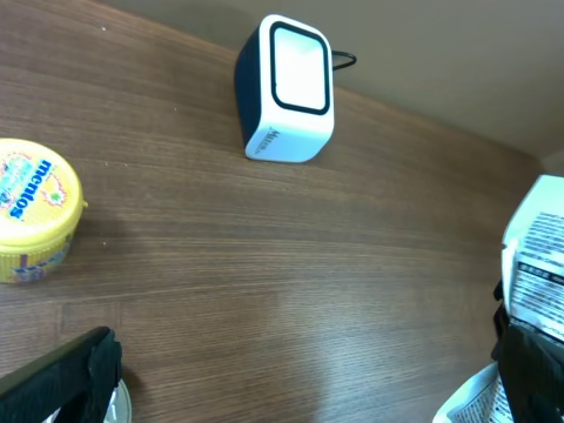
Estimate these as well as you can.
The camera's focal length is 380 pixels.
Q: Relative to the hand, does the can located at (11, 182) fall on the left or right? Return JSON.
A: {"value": "left"}
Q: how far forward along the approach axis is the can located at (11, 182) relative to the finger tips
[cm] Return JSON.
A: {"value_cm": 9.4}
